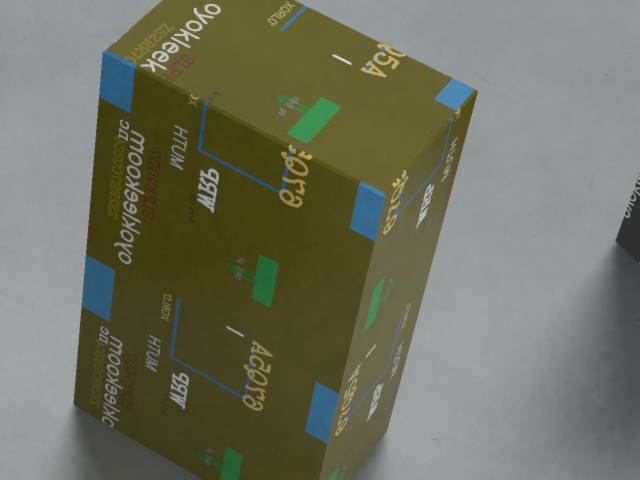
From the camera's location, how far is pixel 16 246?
0.741m

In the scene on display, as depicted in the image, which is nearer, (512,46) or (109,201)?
(109,201)

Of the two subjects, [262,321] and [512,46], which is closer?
[262,321]

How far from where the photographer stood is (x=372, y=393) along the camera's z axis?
2.145 ft

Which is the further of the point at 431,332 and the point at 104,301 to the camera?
the point at 431,332

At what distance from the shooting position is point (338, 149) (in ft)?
1.837

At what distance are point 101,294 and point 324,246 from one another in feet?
0.336

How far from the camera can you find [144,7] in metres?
0.848

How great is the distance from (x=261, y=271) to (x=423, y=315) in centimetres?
16.2

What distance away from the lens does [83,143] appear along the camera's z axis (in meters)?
0.785

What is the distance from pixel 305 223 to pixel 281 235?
12mm

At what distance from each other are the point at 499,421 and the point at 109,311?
15.6 cm

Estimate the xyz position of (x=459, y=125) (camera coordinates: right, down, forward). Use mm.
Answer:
(42, -34, 587)

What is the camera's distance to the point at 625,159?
32.46 inches

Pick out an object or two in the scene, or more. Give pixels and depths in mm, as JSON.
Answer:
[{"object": "box", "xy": [260, 235], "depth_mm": 587}]

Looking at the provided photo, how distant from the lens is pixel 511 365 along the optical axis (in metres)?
0.735

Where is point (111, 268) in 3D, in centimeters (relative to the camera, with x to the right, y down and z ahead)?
(-6.7, 0.9, 63.4)

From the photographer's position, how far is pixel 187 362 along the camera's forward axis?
64.3cm
